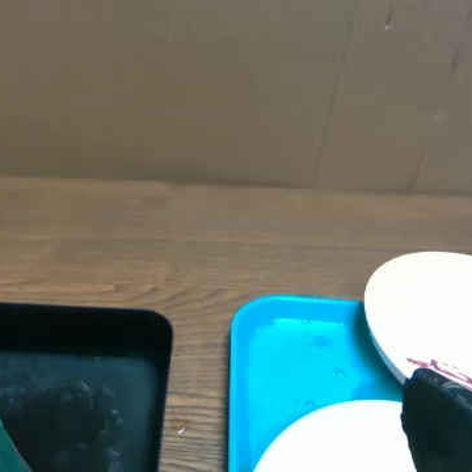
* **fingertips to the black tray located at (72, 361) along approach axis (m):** 0.17
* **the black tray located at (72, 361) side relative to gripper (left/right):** left
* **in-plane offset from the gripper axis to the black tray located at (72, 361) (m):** left: 0.09, down: 0.15
